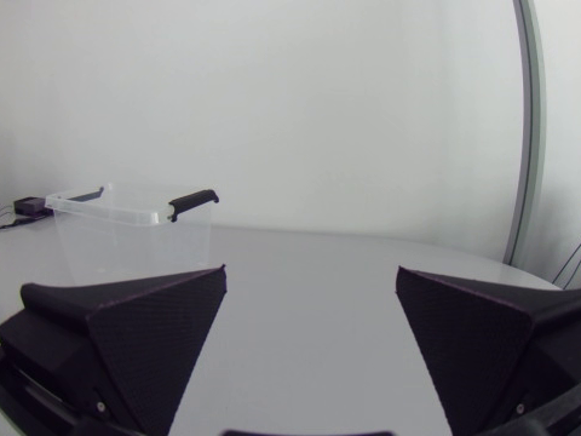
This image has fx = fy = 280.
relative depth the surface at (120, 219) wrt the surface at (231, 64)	-44.4 centimetres
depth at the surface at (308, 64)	69.9 centimetres
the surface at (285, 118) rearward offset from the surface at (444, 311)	68.0 centimetres
